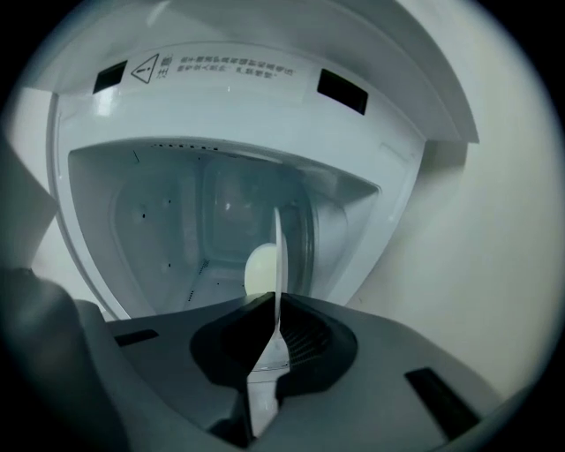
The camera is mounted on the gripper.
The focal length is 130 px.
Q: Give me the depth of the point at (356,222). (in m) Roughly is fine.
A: 0.09 m.
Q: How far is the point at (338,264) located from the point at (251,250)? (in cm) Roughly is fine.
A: About 30 cm apart.
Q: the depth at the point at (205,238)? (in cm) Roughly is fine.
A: Close to 32 cm.
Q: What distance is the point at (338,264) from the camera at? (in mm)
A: The depth is 105 mm.
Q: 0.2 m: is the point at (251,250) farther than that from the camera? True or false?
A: True
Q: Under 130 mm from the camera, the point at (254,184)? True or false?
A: False
